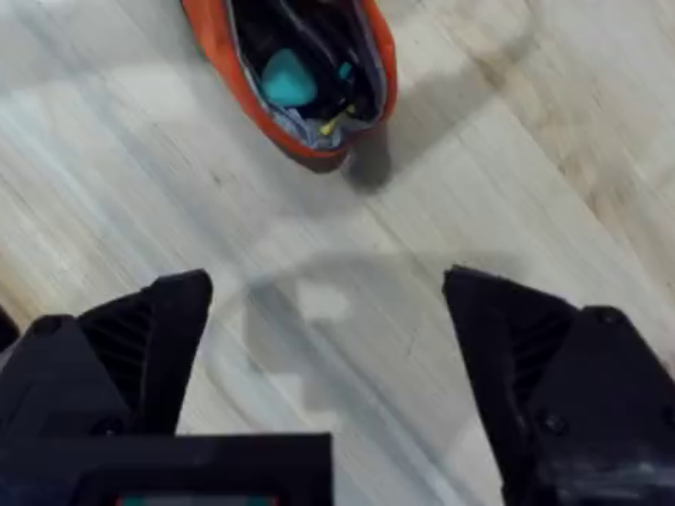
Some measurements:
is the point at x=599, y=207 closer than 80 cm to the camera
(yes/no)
Yes
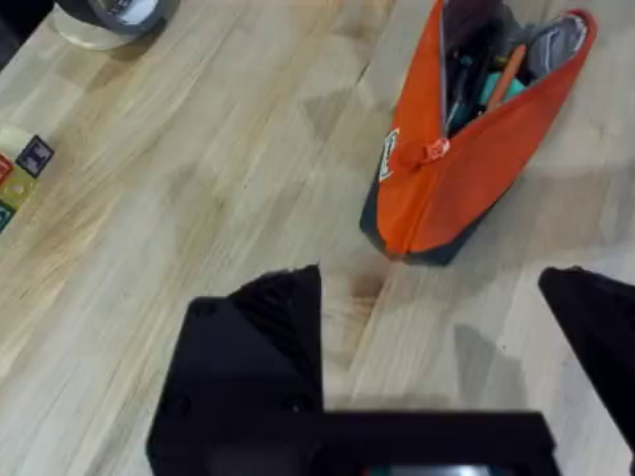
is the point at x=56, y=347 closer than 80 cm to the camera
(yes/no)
Yes
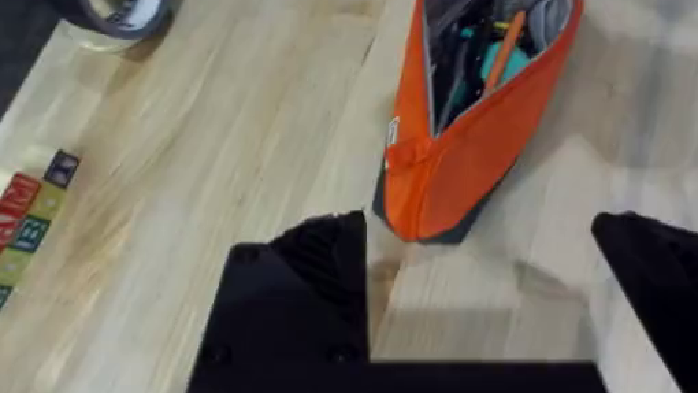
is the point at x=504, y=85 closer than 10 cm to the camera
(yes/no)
No
